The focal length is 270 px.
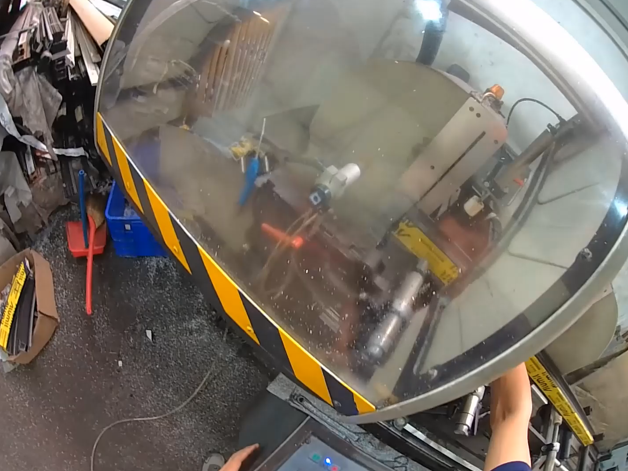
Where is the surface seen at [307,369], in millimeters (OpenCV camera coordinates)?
(-10, 169, 313)

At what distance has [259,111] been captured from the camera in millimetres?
879

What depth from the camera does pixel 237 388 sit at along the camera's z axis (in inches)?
49.19

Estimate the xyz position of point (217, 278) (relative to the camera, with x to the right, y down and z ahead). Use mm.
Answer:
(-126, 55, 335)

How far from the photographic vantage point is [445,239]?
0.652 metres

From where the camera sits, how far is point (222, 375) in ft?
4.127

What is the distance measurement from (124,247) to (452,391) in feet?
5.671

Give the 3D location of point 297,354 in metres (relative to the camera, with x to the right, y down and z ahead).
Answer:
(-0.022, 0.146, 0.310)

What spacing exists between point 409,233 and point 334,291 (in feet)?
0.816

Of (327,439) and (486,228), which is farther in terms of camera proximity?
(486,228)

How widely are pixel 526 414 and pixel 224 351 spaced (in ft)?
4.647

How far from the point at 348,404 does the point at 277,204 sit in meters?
0.454

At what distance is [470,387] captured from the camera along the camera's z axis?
200 millimetres

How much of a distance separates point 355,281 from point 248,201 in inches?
13.75

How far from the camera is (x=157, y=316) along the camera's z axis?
1.292 metres

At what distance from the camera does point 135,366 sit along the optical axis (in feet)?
3.516

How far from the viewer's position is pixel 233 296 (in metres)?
0.335

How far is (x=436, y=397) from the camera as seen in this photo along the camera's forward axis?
0.733ft

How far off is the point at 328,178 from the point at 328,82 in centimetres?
44.1
